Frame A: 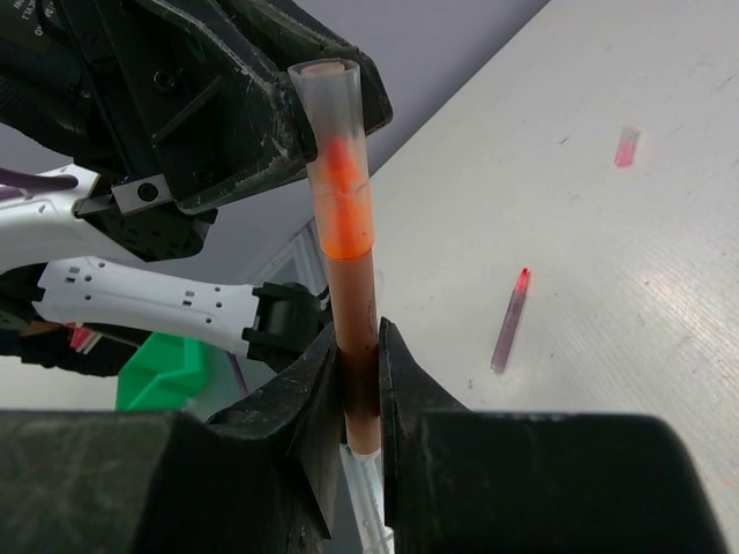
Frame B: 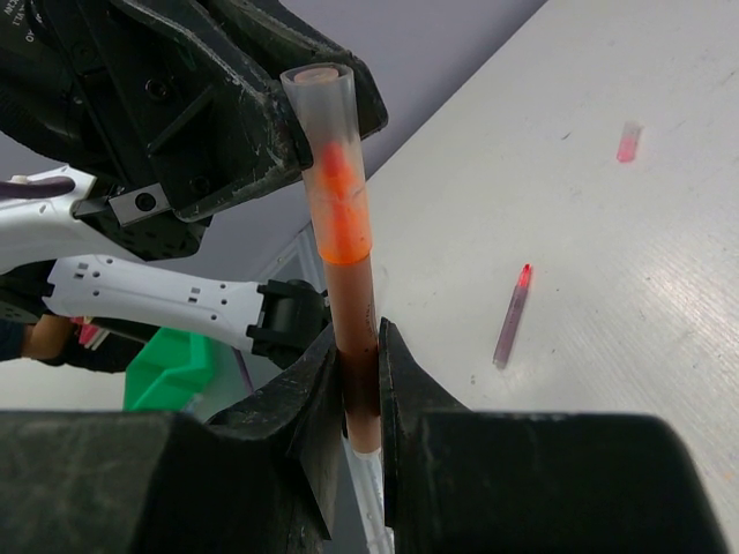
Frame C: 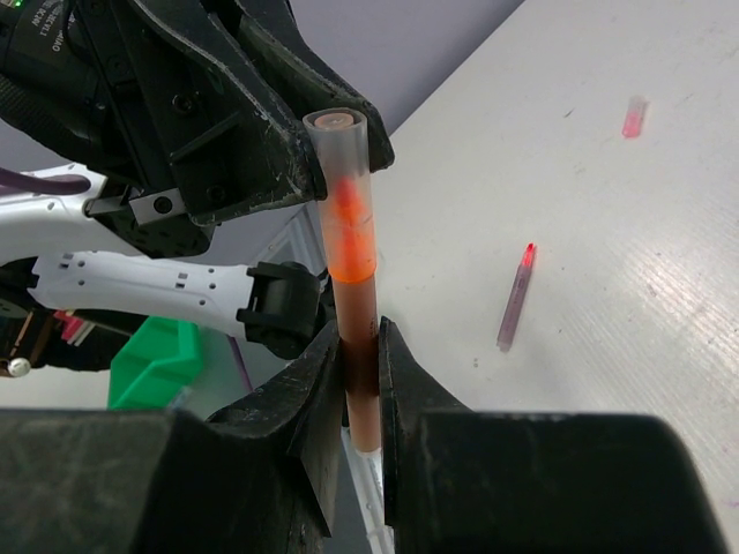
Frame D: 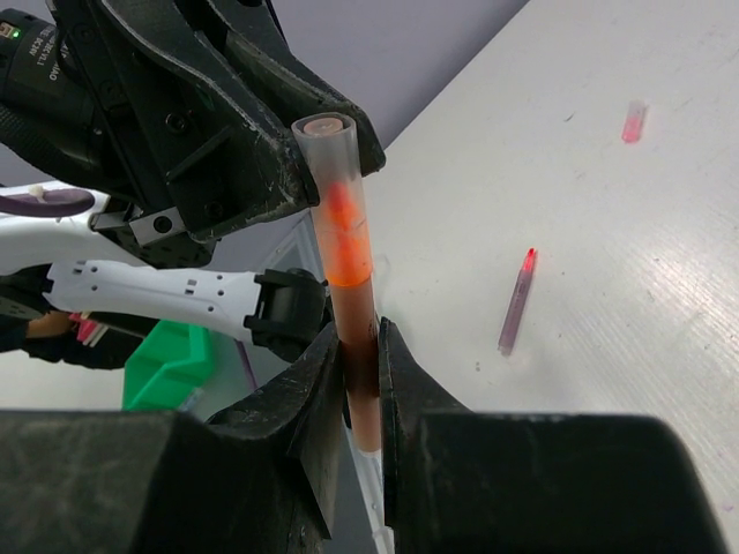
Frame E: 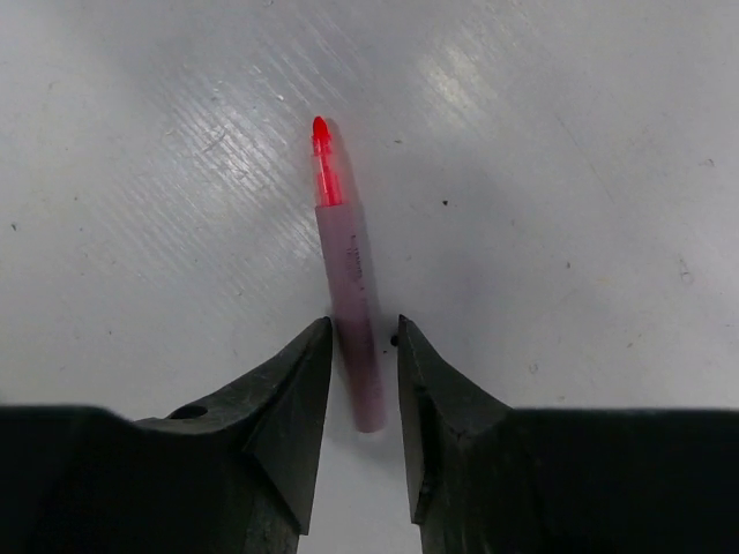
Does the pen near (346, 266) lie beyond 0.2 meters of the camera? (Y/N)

N.

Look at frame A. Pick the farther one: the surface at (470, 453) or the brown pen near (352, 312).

brown pen near (352, 312)

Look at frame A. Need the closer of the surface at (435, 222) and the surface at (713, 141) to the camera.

surface at (713, 141)

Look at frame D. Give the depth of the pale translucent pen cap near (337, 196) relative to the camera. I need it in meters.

0.095

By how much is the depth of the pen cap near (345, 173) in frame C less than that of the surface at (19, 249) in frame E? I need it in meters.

0.062

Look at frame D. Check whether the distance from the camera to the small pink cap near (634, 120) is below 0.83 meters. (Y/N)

Y.

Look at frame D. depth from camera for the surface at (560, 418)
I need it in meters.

0.035

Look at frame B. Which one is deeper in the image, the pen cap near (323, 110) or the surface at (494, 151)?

surface at (494, 151)

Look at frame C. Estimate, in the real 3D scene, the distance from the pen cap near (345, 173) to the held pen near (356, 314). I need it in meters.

0.038

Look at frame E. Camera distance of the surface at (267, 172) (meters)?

0.142

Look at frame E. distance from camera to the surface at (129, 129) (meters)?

0.142

